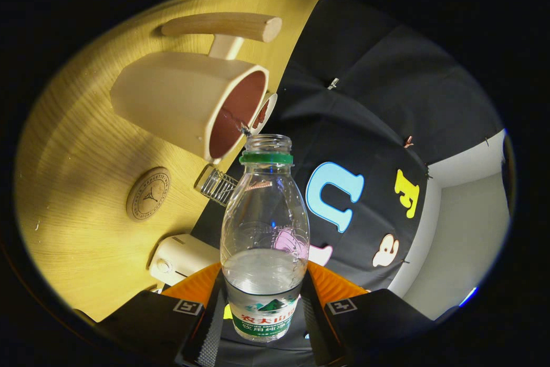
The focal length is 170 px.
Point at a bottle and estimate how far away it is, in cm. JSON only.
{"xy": [264, 246], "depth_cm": 9.2}
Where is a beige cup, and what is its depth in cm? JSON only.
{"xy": [187, 95], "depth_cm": 5.3}
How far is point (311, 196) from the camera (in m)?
0.730
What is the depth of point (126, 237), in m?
0.169
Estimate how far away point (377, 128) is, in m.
0.888
